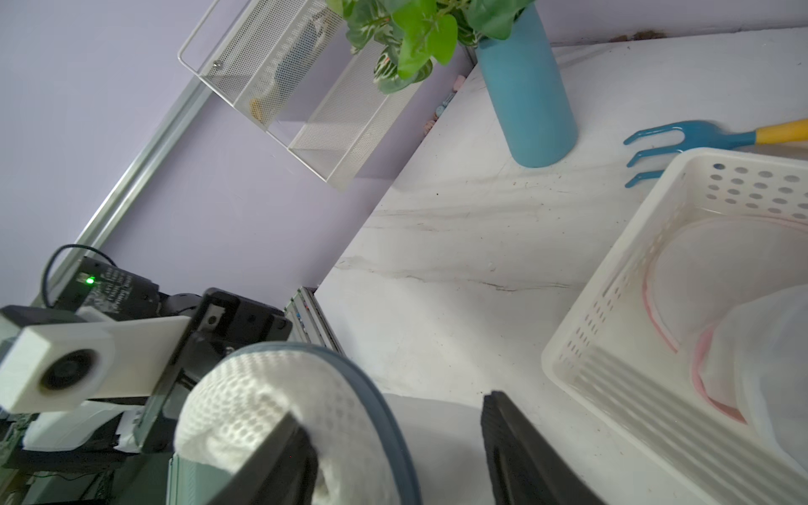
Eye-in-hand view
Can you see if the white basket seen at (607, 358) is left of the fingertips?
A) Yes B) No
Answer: B
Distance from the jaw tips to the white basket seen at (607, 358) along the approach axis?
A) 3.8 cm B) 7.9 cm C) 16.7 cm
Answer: C
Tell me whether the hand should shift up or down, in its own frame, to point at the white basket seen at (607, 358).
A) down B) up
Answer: A
